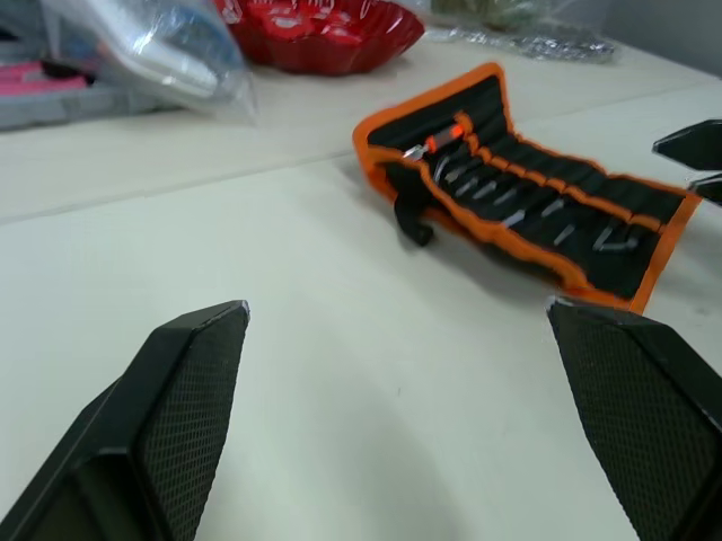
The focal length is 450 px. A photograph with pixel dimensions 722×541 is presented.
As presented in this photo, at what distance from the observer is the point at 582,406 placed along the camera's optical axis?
8.8 centimetres

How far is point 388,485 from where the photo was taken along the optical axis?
0.15 meters

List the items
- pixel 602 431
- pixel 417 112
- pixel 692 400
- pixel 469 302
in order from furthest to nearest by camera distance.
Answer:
pixel 417 112 → pixel 469 302 → pixel 602 431 → pixel 692 400

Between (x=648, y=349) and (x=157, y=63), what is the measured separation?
32.9 cm

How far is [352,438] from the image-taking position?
16.3 cm

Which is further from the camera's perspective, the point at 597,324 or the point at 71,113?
the point at 71,113

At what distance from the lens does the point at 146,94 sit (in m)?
0.31

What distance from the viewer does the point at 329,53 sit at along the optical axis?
0.42m

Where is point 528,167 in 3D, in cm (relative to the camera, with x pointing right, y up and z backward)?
(12.3, 7.5, -32.6)

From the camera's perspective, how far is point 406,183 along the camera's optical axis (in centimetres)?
26.9

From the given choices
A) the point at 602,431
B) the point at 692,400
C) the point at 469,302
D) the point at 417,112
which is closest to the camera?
the point at 692,400

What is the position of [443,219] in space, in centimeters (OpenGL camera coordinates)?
(4.9, 3.0, -26.8)

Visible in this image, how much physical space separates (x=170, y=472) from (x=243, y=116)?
336mm

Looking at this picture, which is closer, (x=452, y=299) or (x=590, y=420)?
(x=590, y=420)

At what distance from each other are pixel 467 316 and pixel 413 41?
15.28 inches

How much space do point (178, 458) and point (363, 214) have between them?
21.8 cm

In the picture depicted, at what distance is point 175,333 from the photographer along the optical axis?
73mm

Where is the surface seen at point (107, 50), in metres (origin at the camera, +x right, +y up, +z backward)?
(-0.166, 0.143, -0.287)

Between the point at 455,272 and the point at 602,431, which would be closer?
the point at 602,431

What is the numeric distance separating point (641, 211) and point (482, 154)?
11.2cm

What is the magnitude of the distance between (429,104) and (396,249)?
0.413ft

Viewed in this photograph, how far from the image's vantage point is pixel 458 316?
218 mm

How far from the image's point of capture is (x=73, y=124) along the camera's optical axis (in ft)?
1.08
